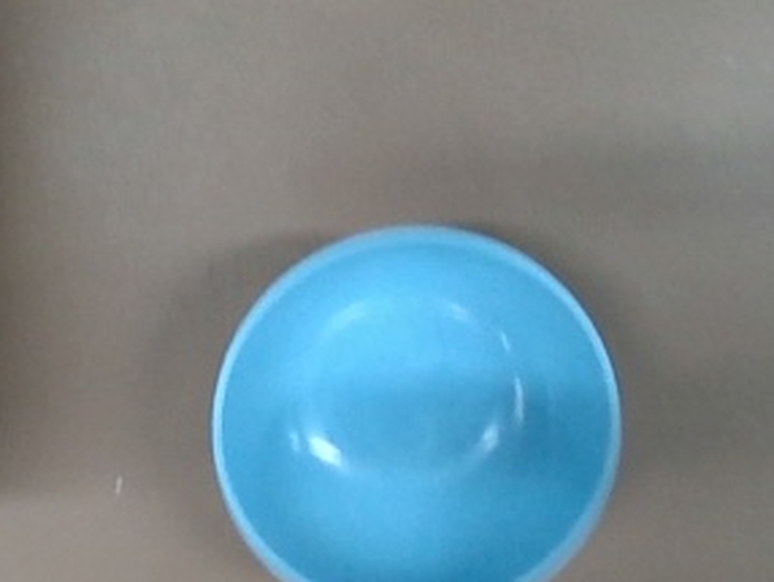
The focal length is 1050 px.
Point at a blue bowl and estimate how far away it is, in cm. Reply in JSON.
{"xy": [415, 401], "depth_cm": 38.3}
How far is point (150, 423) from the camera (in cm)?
40.5
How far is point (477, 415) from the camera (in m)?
0.382
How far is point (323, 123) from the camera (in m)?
0.383
